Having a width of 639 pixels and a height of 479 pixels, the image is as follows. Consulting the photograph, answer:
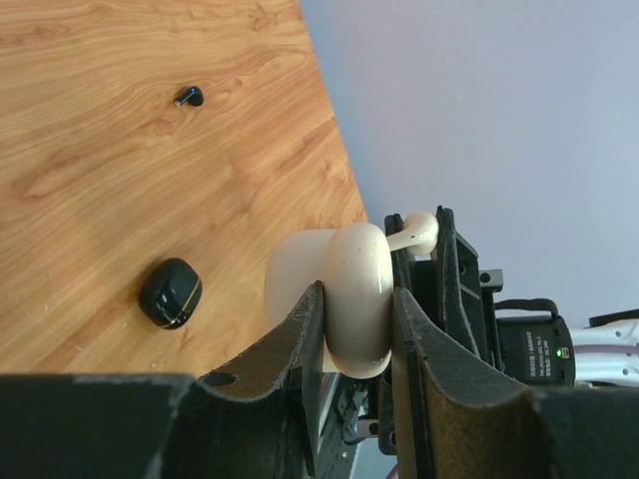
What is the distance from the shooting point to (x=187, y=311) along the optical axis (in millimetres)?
347

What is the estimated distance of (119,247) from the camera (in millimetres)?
329

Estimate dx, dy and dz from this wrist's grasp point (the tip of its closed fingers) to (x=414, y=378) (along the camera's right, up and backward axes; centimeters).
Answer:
(0.5, -0.9, 6.3)

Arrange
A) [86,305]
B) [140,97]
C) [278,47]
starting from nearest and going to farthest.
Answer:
[86,305] < [140,97] < [278,47]

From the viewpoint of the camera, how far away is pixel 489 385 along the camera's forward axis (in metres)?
0.07

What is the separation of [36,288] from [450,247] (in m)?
0.25

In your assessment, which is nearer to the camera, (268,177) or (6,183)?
(6,183)

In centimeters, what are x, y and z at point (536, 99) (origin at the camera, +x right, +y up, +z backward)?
(35.6, 23.1, -67.4)

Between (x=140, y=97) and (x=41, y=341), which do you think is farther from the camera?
(x=140, y=97)

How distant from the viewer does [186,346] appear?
37.3 centimetres

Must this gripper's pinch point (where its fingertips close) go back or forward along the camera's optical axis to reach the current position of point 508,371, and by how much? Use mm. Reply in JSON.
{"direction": "back", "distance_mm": 70}

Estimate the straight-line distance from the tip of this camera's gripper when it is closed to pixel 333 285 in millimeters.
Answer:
16

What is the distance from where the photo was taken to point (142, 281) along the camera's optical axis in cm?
34.2

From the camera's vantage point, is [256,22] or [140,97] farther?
[256,22]

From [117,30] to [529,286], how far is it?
81.4 centimetres

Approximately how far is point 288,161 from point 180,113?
19.6 cm

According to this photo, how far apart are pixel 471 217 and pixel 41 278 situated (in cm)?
70.9

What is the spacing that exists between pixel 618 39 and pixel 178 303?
70.2 cm

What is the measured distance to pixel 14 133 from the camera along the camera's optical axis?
0.28m

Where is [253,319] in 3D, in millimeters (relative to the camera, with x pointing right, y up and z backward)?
(-68, -84, -461)

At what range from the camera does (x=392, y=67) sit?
720 mm

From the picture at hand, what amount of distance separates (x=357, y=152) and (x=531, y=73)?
32.3 centimetres

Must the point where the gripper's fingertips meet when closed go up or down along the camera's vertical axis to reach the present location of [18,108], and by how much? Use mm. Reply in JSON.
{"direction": "up", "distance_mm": 98}

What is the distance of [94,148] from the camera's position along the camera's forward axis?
0.32 m

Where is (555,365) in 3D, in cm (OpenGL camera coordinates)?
(15.7, -8.4, -27.0)

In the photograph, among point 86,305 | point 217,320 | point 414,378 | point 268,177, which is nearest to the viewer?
point 414,378

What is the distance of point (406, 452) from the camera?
92 millimetres
